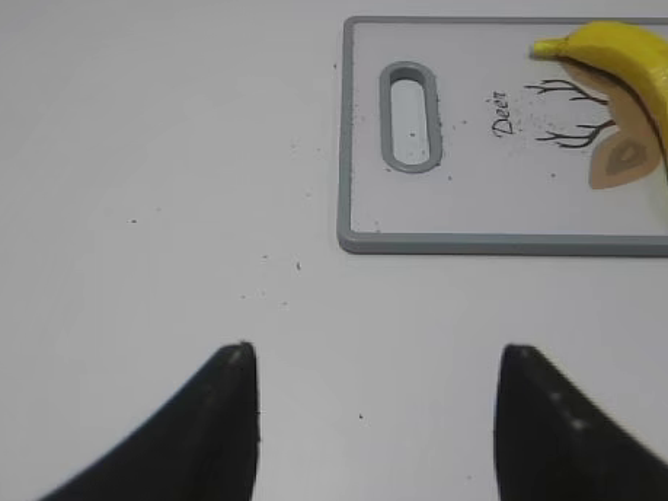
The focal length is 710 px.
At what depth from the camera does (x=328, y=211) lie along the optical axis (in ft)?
1.456

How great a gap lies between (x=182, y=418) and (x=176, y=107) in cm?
43.7

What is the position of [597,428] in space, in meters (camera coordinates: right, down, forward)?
(0.033, 0.022, 0.090)

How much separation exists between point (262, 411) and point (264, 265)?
3.53 inches

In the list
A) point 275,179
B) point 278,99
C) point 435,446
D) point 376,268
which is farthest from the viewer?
point 278,99

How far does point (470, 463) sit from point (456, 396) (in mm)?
34

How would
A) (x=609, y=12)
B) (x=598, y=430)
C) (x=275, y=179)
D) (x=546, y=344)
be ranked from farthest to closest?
(x=609, y=12) > (x=275, y=179) > (x=546, y=344) > (x=598, y=430)

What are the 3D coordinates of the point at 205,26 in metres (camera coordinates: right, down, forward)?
(-0.101, -0.176, 0.559)

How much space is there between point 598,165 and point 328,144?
0.178 metres

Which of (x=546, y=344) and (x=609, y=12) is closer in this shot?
(x=546, y=344)

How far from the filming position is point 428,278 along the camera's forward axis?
1.354 feet

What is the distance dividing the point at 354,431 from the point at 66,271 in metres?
0.191

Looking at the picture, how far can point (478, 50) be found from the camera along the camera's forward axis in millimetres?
528

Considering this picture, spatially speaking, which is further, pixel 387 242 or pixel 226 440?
pixel 387 242

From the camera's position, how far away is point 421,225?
0.429m

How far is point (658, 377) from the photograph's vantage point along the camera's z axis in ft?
1.223

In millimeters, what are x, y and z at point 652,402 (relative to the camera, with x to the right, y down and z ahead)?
(162, 77, 365)

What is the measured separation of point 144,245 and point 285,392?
130 mm

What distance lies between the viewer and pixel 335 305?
40.3 cm

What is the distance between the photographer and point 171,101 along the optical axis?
1.666 feet

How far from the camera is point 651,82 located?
0.463 meters

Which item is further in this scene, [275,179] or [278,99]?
[278,99]

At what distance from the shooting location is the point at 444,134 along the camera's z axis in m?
0.476
